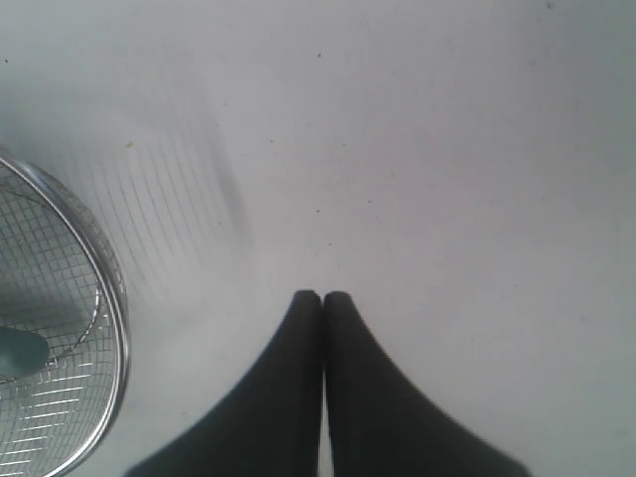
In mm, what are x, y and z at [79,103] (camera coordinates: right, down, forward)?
(-122, -59, 253)

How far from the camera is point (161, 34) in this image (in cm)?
23.8

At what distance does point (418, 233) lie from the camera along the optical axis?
247 millimetres

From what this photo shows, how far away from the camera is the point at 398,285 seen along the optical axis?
0.840ft

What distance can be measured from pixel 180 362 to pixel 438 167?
183 millimetres

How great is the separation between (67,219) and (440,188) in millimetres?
179

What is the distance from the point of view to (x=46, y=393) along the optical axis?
0.988ft

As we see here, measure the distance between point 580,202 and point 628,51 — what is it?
6.8 centimetres

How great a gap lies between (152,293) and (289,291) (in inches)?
3.11

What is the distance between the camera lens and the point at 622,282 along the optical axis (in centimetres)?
24.0

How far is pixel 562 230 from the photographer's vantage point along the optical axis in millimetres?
237

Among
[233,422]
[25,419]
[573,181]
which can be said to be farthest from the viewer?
[25,419]

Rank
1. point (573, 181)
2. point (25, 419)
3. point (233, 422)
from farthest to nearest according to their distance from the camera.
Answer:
point (25, 419)
point (573, 181)
point (233, 422)

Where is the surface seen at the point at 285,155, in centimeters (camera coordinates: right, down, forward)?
(-1.6, -3.2, 24.6)

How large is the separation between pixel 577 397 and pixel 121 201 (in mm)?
263

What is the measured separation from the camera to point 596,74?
0.218m

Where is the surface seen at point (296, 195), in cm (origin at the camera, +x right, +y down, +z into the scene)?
(-1.0, -1.2, 25.1)

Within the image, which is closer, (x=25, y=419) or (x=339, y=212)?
(x=339, y=212)

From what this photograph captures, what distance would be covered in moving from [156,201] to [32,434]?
18.1 centimetres

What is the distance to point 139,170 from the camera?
10.18 inches

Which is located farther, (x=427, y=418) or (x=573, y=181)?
(x=573, y=181)

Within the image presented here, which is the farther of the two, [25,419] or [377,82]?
[25,419]

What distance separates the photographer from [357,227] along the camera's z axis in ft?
0.822
